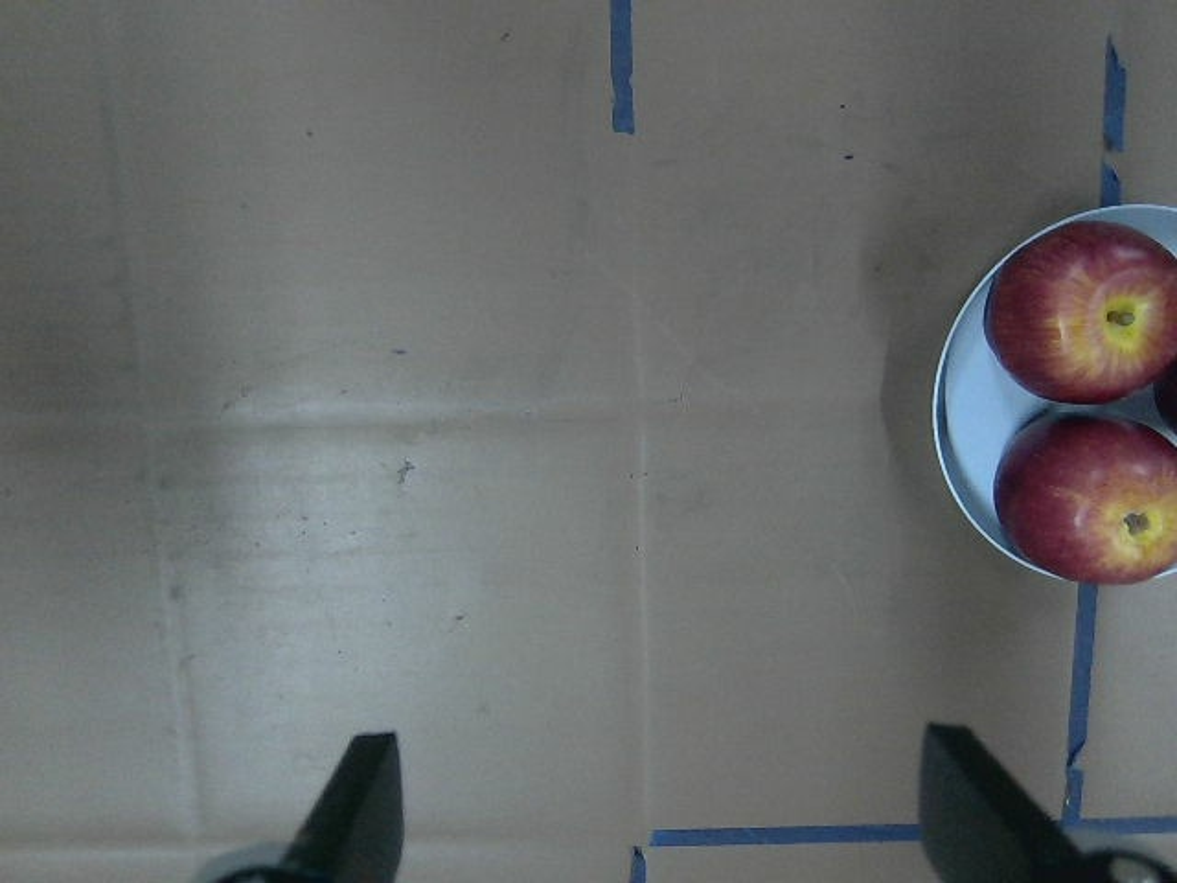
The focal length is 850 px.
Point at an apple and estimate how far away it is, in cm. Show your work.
Pixel: (1080, 308)
Edges: (1080, 221), (1080, 401)
Size in pixels = 401 - 221 = 180 px
True size ≈ 7.6 cm
Distance = focal length · true size / size in pixels = 850 · 7.6 / 180 = 35.9 cm
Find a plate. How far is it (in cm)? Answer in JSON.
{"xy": [982, 405], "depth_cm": 41.4}
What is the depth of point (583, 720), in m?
0.451
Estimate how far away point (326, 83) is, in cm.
40.3
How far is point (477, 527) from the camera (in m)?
0.435
